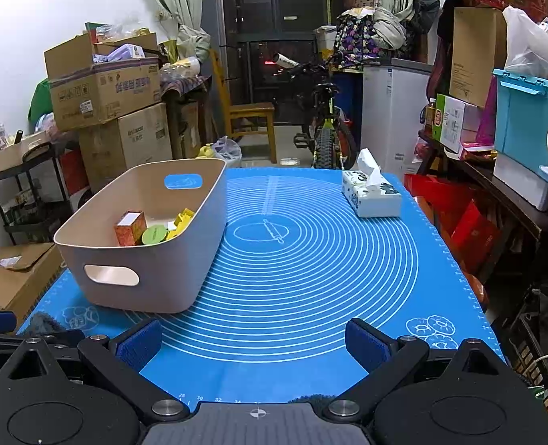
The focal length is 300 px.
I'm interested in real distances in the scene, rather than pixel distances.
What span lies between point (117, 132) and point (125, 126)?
0.048 metres

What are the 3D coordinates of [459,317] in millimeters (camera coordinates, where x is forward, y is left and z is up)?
(337, -256, -122)

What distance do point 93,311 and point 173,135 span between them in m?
1.276

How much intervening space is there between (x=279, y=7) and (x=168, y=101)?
7.579 feet

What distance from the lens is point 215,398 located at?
258mm

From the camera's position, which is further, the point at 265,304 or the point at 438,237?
the point at 438,237

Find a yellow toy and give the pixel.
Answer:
[182, 221]

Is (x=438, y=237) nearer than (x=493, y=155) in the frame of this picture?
Yes

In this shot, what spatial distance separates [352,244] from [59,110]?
1.159 metres

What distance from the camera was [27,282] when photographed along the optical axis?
0.754 metres

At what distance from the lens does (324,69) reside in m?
1.580

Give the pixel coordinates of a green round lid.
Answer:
(154, 235)

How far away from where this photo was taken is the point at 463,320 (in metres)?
0.331

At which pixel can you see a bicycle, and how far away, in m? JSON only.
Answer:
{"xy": [326, 131], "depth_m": 1.121}

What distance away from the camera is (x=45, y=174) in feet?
3.359

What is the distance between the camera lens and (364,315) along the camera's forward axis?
35.5cm

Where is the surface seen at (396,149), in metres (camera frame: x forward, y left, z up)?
(1.587, -0.702, 0.426)

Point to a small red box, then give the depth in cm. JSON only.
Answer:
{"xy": [130, 229], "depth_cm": 45.3}

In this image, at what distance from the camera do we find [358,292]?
39.2 cm

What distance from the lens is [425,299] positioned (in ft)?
1.227

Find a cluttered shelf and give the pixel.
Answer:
[520,163]

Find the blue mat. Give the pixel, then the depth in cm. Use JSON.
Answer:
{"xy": [300, 251], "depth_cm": 48.2}

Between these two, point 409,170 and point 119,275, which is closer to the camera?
point 119,275
